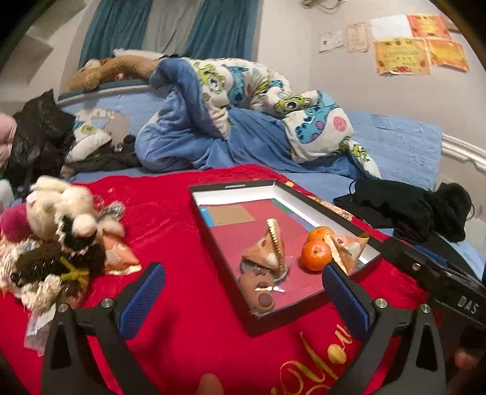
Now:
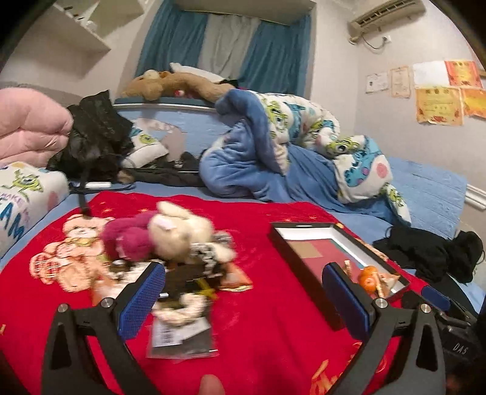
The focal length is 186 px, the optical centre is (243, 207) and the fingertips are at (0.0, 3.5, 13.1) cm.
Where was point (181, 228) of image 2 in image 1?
[42, 200]
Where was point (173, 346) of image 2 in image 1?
[33, 336]
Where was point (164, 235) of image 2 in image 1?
[30, 210]
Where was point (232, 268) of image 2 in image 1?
[108, 243]
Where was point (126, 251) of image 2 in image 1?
[3, 233]
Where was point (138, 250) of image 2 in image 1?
[9, 230]
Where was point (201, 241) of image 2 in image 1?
[72, 213]
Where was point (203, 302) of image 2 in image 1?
[55, 285]
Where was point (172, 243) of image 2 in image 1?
[36, 218]
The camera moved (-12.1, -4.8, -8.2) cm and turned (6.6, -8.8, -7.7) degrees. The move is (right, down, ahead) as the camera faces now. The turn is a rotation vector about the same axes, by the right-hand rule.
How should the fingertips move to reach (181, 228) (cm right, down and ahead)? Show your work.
Match in image 1: (42, 200)
Lens distortion: too large to triangulate
Depth by eye ≈ 23.0 cm
Right of the camera ≈ -8.0 cm
Down from the camera ≈ 2.7 cm
From the fingertips = (right, down, depth) − fingertips = (-8.0, 2.7, 23.0) − (0.0, 3.5, 13.1) = (-8.0, -0.8, 9.9) cm
Between the fingers? no
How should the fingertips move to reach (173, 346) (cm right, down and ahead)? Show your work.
Match in image 1: (33, 336)
Lens distortion: too large to triangulate
Depth by eye ≈ 14.4 cm
Right of the camera ≈ -7.2 cm
Down from the camera ≈ 14.4 cm
From the fingertips = (right, down, depth) − fingertips = (-7.2, 14.4, 14.4) − (0.0, 3.5, 13.1) = (-7.2, 10.9, 1.3) cm
Between the fingers? no
